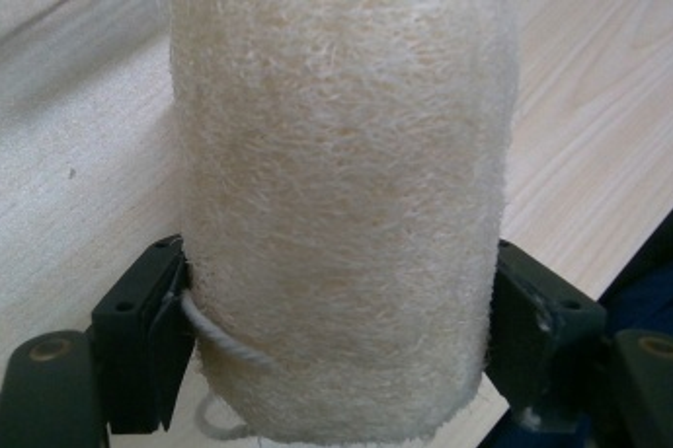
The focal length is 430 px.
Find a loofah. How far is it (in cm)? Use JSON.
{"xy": [342, 217], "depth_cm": 6.0}
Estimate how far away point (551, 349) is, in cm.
6.7
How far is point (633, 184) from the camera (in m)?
0.175
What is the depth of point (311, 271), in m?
0.063
